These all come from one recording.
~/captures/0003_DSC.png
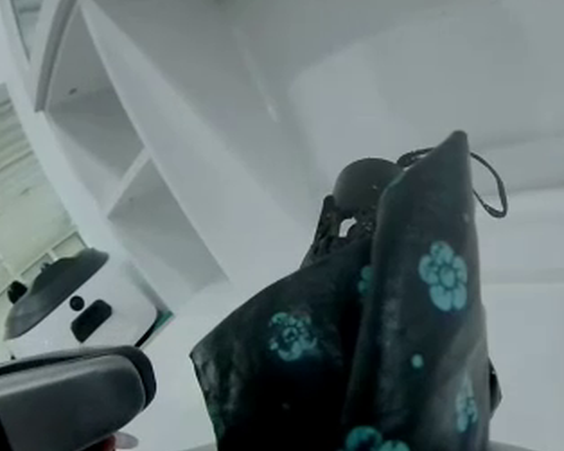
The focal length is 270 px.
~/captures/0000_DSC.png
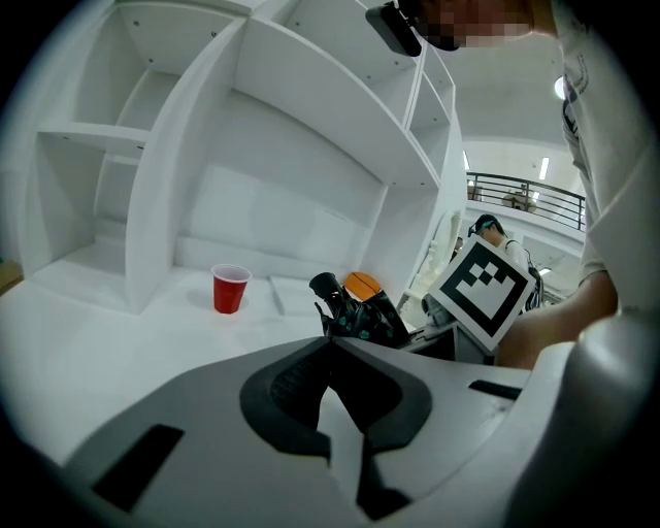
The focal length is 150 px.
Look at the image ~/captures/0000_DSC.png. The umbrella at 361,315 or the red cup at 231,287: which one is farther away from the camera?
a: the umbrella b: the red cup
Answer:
b
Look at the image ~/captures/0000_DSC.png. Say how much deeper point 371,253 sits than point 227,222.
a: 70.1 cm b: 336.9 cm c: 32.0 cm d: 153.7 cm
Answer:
c
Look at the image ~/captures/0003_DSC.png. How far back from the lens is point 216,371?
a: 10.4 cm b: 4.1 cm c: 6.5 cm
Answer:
c
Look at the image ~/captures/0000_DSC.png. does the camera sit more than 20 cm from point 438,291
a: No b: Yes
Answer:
a
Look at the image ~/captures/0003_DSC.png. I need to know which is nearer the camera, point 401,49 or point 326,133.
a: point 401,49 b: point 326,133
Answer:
a
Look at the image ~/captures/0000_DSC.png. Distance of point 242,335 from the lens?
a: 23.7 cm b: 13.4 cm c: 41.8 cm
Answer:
a
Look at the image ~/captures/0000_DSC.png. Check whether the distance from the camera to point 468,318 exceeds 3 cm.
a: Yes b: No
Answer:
a
